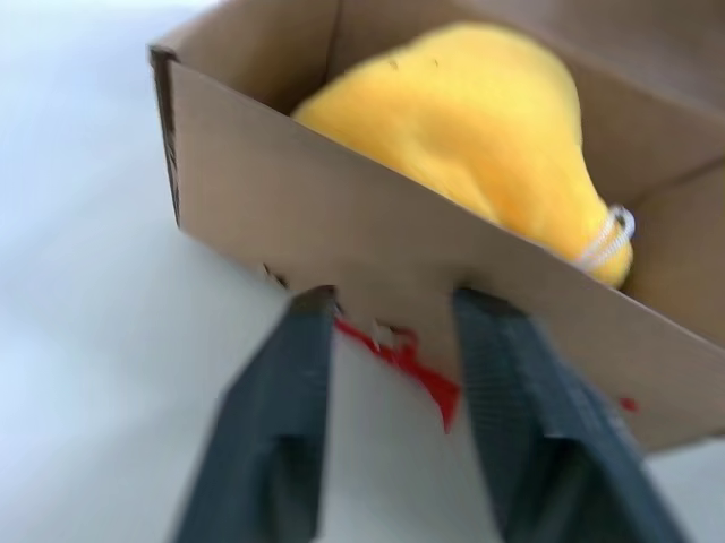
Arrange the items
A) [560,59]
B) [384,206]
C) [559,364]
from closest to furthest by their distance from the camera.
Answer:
[559,364]
[384,206]
[560,59]

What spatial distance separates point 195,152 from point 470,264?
67 millimetres

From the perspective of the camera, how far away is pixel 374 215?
92 millimetres

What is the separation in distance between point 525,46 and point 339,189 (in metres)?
0.088

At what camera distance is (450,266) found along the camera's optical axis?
3.66 inches

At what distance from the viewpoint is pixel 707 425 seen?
0.098 m

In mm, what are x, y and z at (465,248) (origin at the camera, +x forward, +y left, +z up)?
(88, -20, 5)

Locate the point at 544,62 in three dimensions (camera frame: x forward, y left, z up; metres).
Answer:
(0.135, -0.056, 0.065)

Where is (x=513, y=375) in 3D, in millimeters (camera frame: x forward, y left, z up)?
(64, -22, -15)

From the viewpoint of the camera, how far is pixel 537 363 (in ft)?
0.211

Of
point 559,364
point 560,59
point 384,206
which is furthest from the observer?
point 560,59

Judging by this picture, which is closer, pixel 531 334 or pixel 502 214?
pixel 531 334

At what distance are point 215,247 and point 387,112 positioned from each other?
0.063 m

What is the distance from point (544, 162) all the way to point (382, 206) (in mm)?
46

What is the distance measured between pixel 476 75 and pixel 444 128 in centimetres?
2.5

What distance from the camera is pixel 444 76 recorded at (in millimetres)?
116

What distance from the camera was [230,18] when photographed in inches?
3.88

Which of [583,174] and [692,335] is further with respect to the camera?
[583,174]

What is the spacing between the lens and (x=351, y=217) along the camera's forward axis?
0.095m

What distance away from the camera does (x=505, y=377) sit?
66 millimetres

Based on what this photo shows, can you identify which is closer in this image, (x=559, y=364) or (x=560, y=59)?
(x=559, y=364)

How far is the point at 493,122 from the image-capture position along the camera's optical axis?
108 millimetres

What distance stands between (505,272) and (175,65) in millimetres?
76
